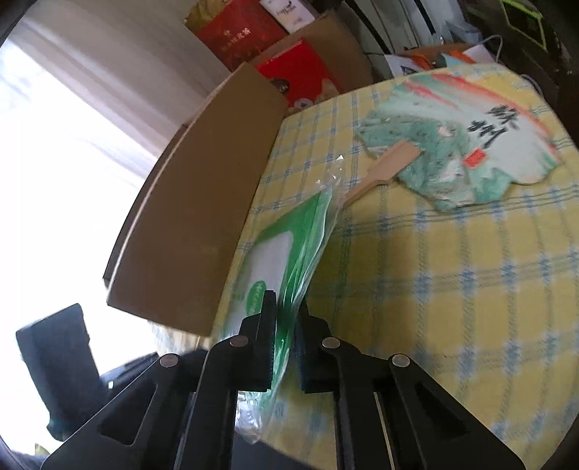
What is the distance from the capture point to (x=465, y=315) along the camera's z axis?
94mm

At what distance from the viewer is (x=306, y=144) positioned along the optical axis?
0.27 m

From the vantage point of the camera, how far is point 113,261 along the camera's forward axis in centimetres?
31.2

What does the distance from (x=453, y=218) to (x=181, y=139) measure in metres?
0.26

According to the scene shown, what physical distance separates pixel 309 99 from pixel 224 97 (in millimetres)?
411

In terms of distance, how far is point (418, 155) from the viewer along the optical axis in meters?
0.15

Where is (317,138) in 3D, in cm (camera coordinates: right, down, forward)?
(3.5, -11.9, 26.2)

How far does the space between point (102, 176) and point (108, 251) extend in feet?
0.65

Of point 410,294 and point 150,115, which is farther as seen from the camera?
point 150,115

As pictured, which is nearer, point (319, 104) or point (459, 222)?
point (459, 222)

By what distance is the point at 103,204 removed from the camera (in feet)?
1.39

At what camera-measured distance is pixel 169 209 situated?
0.19 meters

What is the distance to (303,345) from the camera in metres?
0.08

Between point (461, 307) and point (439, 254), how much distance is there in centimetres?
3.8

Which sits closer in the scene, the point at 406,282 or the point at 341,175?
the point at 406,282

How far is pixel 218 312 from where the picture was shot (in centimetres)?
21.8

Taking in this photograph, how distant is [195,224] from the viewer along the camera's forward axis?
8.44 inches

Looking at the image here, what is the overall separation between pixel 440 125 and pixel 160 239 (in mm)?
271

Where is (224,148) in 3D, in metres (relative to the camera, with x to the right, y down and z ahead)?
(-0.077, -0.102, 0.249)

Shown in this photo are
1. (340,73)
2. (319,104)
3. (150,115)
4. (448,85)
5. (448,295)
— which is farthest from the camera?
(340,73)

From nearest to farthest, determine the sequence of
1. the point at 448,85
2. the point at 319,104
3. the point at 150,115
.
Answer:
the point at 448,85
the point at 319,104
the point at 150,115

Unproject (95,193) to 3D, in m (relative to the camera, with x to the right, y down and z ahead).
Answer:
(-0.477, -0.105, 0.402)

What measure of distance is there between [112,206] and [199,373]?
0.57m
